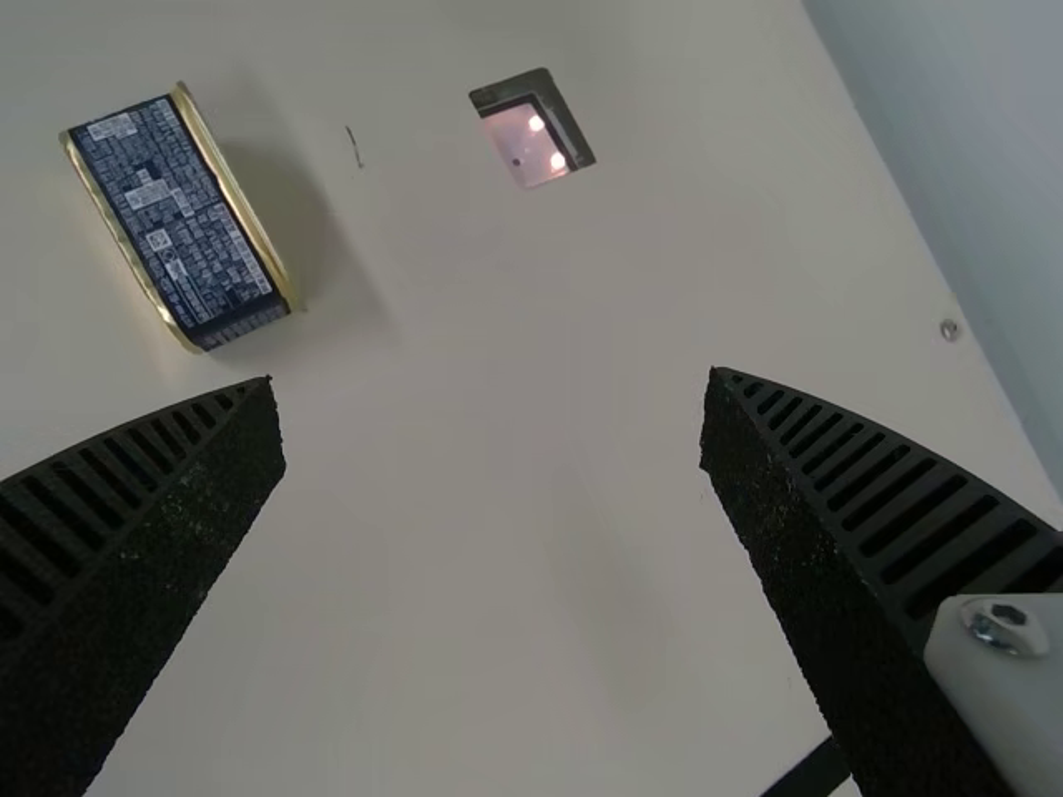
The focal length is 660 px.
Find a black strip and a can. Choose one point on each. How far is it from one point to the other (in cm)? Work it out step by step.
Black strip: at (821, 772), depth ≈ 35.9 cm
Can: at (183, 223), depth ≈ 25.2 cm
Difference across the image ≈ 40.5 cm
Depth difference = 35.9 − 25.2 = 10.7 cm
Total distance = √(difference across the image² + depth difference²) = √(40.5² + 10.7²) = 41.9 cm
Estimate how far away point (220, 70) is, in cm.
31.9
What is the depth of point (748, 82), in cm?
41.6
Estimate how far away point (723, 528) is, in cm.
36.4
